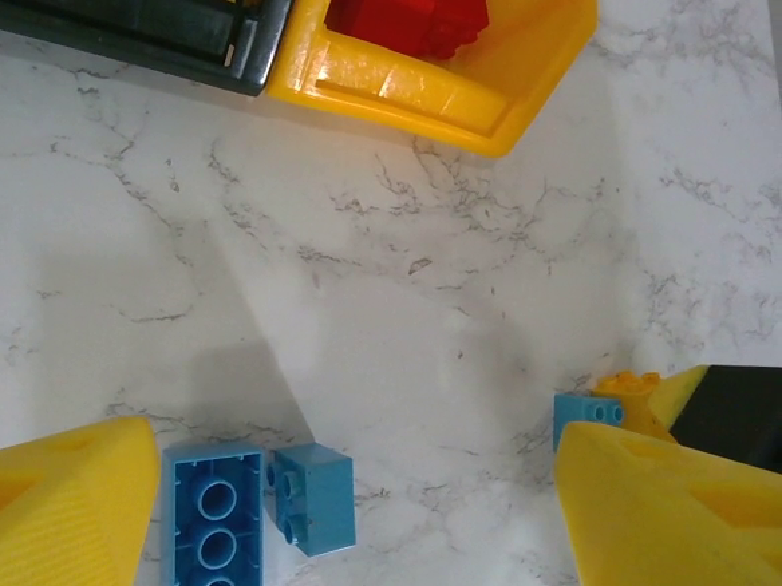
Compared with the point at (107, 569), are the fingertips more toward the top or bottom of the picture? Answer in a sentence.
The fingertips are nearer the top of the picture than the point at (107, 569).
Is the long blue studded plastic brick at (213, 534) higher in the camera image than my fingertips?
No.
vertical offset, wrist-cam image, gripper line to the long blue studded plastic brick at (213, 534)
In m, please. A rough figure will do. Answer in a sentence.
I'd say 0.09m down.
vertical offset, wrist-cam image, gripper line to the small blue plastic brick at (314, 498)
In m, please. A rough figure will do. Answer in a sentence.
I'd say 0.08m down.
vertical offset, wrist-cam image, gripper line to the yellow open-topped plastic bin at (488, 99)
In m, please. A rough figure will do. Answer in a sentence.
I'd say 0.03m up.
